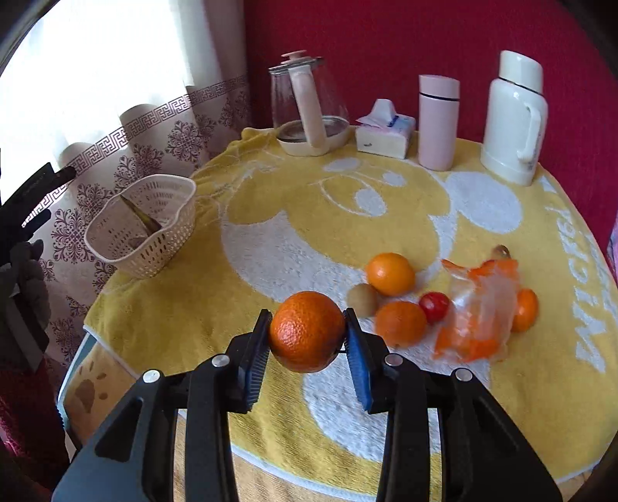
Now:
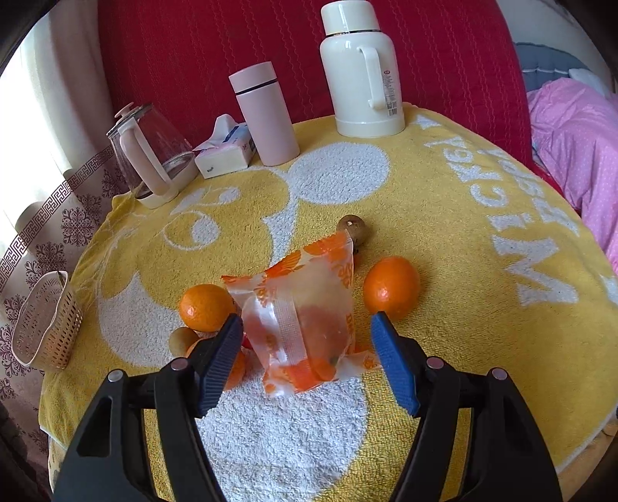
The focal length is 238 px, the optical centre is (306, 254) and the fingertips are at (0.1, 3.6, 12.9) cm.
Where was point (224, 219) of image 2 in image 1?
[391, 200]
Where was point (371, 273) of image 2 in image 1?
[517, 295]
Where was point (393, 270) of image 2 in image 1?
[530, 299]
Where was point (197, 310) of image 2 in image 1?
[386, 274]
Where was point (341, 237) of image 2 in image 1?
[514, 263]
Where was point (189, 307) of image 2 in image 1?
[380, 268]
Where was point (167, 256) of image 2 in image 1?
[326, 209]
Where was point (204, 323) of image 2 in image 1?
[391, 288]
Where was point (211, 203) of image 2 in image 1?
[376, 179]
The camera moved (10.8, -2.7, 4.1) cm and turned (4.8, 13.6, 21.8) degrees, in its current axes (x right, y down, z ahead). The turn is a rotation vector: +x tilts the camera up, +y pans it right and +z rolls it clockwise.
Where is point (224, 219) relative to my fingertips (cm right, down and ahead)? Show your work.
Same point in image 1: (391, 200)
Lens distortion: too large to triangulate
Estimated depth ~ 27.0 cm
Right of the camera ~ -9.8 cm
Down from the camera ~ -4.1 cm
From the fingertips = (right, down, depth) - fingertips = (-9.8, -4.1, 27.0) - (0.1, 3.6, 12.9) = (-9.9, -7.7, 14.1) cm
Is that point where the fingertips would close? no
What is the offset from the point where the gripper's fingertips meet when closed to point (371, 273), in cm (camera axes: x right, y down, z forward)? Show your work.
Same point in image 1: (517, 295)
Lens distortion: too large to triangulate
Estimated depth ~ 14.3 cm
Right of the camera = (x - centre x) * depth / focal length = (371 - 306) * 14.3 / 238 = 3.9 cm
Down from the camera = (y - centre y) * depth / focal length = (273 - 254) * 14.3 / 238 = 1.1 cm
From the fingertips = (right, down, depth) - fingertips = (3.9, 1.1, 14.3) - (0.1, 3.6, 12.9) = (3.8, -2.5, 1.4) cm
Is that point where the fingertips would close? no
